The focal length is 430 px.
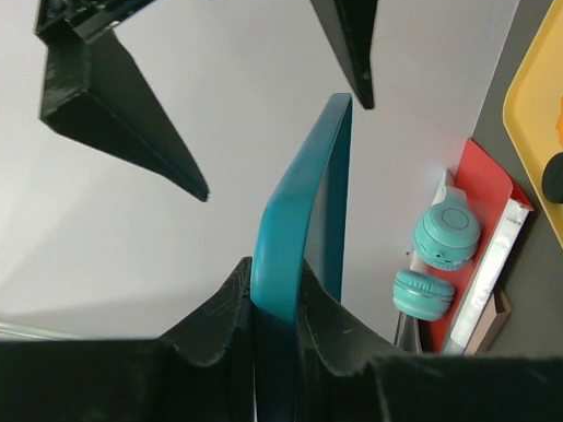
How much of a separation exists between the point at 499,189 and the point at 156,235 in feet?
1.831

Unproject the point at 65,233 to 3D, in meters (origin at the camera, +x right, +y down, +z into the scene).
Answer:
(-0.408, 0.042, 0.791)

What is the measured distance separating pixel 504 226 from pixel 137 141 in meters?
0.401

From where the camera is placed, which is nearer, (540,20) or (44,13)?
(44,13)

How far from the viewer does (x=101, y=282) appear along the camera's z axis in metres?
0.841

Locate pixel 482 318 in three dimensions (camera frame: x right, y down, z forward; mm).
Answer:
(223, 119, 475)

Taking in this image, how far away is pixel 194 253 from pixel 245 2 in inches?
17.00

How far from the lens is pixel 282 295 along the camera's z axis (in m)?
0.099

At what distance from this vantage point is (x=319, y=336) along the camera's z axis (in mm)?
80

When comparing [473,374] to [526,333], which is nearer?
[473,374]

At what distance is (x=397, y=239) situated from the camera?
73.5 cm

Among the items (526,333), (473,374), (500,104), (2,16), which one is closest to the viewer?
(473,374)

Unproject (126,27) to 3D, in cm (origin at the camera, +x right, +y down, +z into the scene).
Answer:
(-23.1, -27.2, 62.6)

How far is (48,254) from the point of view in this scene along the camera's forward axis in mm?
819

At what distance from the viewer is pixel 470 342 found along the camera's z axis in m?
0.495

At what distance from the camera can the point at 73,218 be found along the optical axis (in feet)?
2.536

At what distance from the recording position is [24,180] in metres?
0.744

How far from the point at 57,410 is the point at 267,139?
2.178 feet

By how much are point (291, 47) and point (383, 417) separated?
2.083 feet

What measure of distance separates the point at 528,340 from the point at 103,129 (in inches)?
16.64

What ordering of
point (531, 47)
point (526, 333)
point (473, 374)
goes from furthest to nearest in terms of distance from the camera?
point (531, 47), point (526, 333), point (473, 374)

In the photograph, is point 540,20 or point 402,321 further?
point 402,321

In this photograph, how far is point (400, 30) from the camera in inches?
23.18
